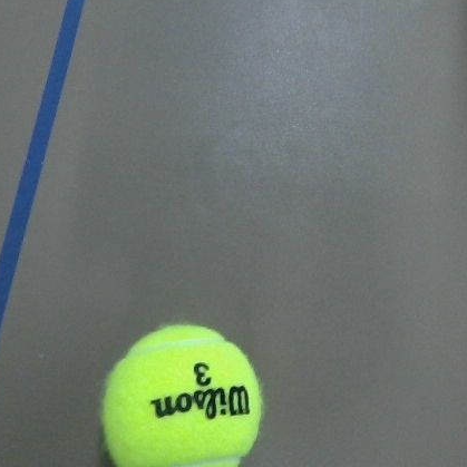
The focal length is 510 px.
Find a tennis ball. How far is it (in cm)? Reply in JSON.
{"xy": [183, 395], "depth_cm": 19.2}
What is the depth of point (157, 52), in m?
0.28
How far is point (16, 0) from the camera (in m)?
0.28
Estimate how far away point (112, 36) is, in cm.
27.9
